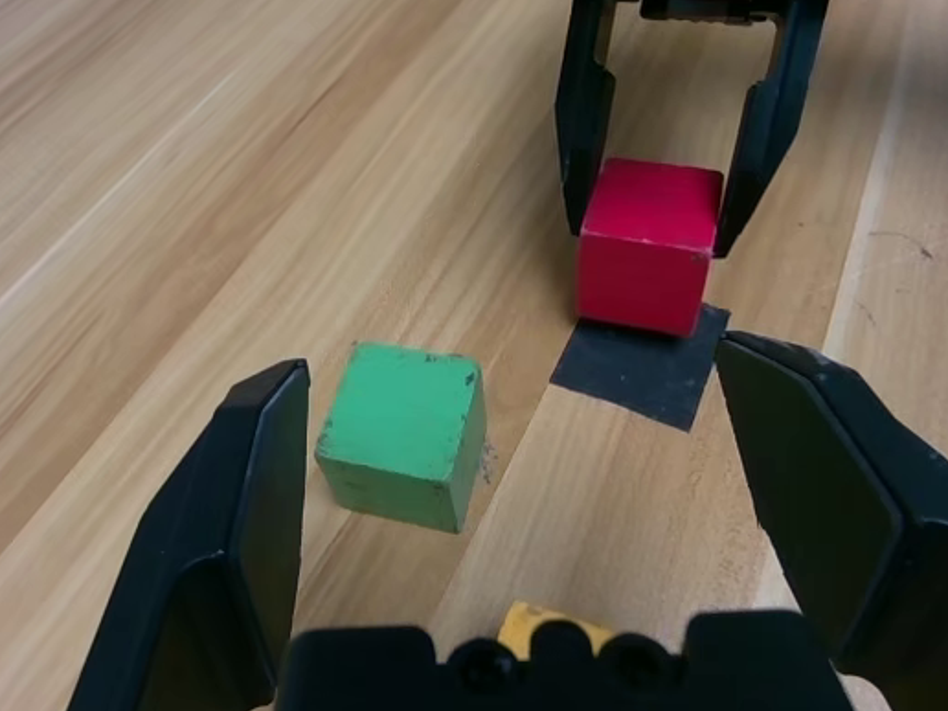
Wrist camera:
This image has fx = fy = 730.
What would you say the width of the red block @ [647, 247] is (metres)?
I'd estimate 0.041 m.
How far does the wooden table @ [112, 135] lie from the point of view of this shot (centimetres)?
Close to 36.2 cm.
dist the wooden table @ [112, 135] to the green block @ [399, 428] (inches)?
They're about 9.9 in apart.
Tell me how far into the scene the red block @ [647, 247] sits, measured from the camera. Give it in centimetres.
I'd say 22.7 cm.
